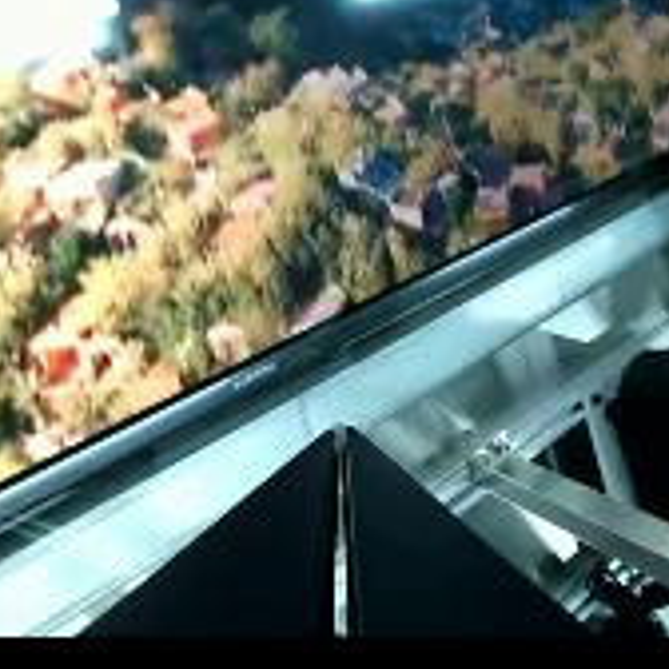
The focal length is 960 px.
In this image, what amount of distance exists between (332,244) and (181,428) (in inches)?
5.83

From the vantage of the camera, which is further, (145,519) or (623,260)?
(623,260)

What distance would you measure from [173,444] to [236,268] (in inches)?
4.03

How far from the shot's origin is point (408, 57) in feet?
2.012

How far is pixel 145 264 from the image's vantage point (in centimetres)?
49.2

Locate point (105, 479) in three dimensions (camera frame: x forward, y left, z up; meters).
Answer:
(0.480, 0.114, -0.073)

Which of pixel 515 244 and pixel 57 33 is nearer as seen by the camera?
pixel 57 33

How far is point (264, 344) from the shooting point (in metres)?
0.545

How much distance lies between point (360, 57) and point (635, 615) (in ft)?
1.410

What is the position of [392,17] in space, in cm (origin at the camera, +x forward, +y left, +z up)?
(60.3, -3.7, 20.1)

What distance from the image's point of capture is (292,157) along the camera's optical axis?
55.3cm

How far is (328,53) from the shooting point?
0.569 m

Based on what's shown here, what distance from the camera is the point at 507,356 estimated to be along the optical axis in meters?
0.656

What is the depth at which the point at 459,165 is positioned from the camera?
0.648m

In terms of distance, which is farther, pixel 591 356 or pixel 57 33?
pixel 591 356

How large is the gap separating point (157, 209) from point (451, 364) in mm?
225

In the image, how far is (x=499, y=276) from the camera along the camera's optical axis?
0.661 m

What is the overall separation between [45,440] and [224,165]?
17.5cm

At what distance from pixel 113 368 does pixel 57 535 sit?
8.6 centimetres

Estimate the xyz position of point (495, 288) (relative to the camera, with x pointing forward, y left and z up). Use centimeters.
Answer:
(64.9, -10.9, 3.1)

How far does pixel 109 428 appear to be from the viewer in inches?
18.98
